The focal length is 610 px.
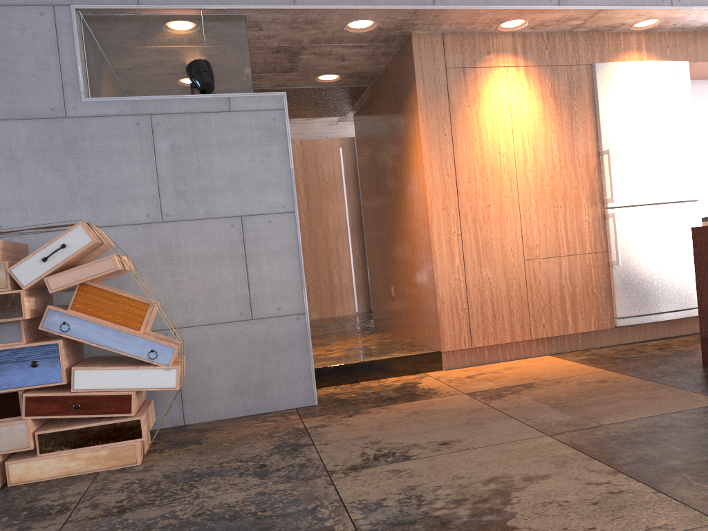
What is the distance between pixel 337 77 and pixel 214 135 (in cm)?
214

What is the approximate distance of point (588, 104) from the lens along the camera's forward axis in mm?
5247

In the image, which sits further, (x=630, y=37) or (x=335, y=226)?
(x=335, y=226)

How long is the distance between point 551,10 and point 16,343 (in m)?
4.24

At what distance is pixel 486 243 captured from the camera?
503 cm

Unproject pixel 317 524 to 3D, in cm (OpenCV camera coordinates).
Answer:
(-23, 91, 226)

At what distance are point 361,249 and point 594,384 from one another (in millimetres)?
5670

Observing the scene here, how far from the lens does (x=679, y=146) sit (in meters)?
5.40

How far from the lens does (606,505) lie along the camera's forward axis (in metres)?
2.18

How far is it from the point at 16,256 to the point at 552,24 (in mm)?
4228

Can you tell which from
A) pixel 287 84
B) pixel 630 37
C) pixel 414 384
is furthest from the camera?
pixel 287 84

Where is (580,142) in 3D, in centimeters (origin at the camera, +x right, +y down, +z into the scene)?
(171, -117, 523)

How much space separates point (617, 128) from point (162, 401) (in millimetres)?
4226

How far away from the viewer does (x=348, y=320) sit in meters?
8.44

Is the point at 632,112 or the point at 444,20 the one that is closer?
the point at 444,20

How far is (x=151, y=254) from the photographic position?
3950 mm

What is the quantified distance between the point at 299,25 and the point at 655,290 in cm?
368

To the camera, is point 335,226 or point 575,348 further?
point 335,226

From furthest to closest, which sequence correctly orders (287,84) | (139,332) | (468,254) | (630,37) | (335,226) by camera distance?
1. (335,226)
2. (287,84)
3. (630,37)
4. (468,254)
5. (139,332)

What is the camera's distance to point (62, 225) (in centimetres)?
325

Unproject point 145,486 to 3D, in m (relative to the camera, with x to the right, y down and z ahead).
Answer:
(-1.10, 0.97, 2.87)

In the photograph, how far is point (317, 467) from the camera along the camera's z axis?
290cm

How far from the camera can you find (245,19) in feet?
13.7
